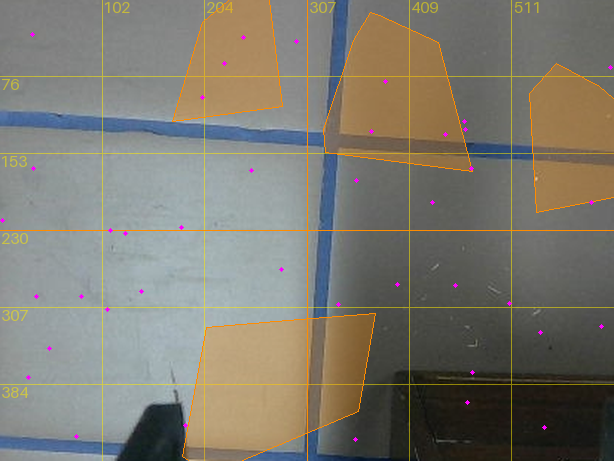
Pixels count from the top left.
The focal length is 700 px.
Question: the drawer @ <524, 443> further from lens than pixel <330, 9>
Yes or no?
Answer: No

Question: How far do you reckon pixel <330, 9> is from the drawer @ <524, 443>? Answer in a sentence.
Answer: The Euclidean distance from pixel <330, 9> to the drawer @ <524, 443> measures 30.4 centimeters.

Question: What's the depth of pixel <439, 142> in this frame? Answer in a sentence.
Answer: From the viewpoint of this photo, pixel <439, 142> is 47.9 centimeters away.

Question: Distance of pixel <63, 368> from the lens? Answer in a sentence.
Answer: The camera sees pixel <63, 368> at a depth of 51.3 centimeters.

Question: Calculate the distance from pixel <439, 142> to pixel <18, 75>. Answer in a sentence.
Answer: Pixel <18, 75> lies at a distance from pixel <439, 142> of about 29.1 centimeters.

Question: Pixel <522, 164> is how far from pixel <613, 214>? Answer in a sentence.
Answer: The real-world distance between pixel <613, 214> and pixel <522, 164> is approximately 7.5 centimeters.

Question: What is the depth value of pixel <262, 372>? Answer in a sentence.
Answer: From the lens, pixel <262, 372> is about 50.8 centimeters away.

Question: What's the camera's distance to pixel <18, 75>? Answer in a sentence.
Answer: The range from the camera to pixel <18, 75> is 48.4 centimeters.

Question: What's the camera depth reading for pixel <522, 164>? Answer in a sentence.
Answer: Pixel <522, 164> has a depth from the camera of 47.9 centimeters.

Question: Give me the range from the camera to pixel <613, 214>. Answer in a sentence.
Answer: Seen from the camera, pixel <613, 214> lies at a depth of 48.2 centimeters.

